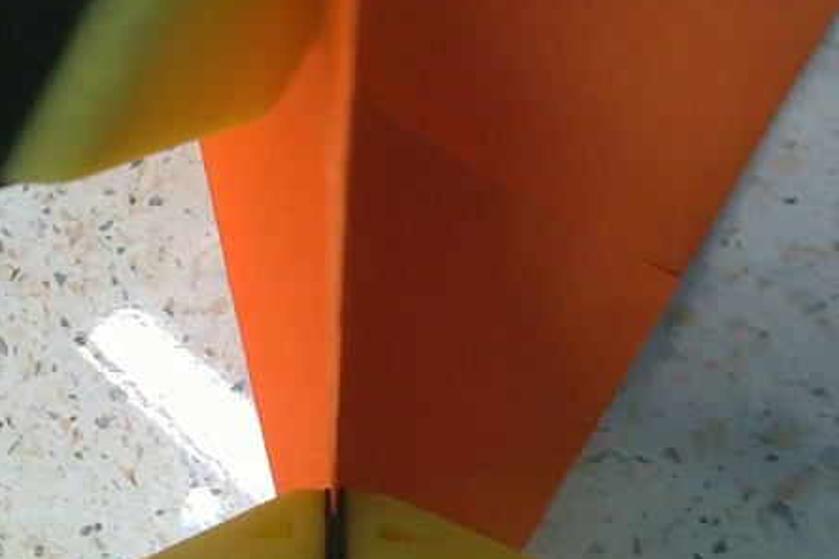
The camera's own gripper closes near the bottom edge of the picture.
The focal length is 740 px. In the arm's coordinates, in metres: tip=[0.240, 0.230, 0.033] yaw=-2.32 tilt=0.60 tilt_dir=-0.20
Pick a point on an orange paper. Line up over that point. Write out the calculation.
Orange paper: pixel (469, 208)
Spot straight below the gripper: (384, 491)
Error right in the picture ≈ 0.014 m
Error up in the picture ≈ 0.042 m
Picture right, in the arm's axes = (cos(yaw), sin(yaw)) = (cos(-2.32), sin(-2.32)) = (-0.681, -0.732)
Picture up, in the arm's axes = (-sin(yaw), cos(yaw)) = (0.732, -0.681)
Move = error right × picture right + error up × picture up = 0.014 × (-0.681, -0.732) + 0.042 × (0.732, -0.681) = (0.021, -0.039) m
Goal = tip + move = (0.240, 0.230) + (0.021, -0.039) = (0.261, 0.191) m
Length of the move = √(0.021² + (-0.039)²) = 0.044 m
Lined up to begin with (within 0.02 m)? 0.044 ≥ 0.02, so no
